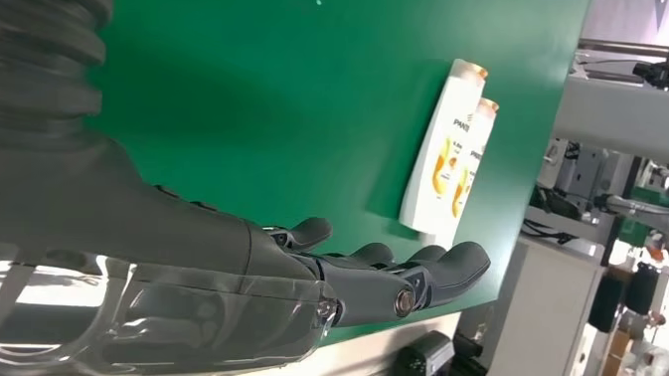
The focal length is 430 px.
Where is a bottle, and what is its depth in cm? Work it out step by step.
Location: (424, 207)
Opposite edges: (419, 231), (467, 62)
Size in the image = sqrt((467 - 419)^2 + (231 - 62)^2) = 176 px
Physical size ≈ 19.1 cm
Depth = focal length * physical size / size in the image = 430 * 19.1 / 176 = 46.7 cm
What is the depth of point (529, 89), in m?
0.706
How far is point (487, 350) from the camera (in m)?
2.413
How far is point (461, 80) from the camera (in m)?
0.468
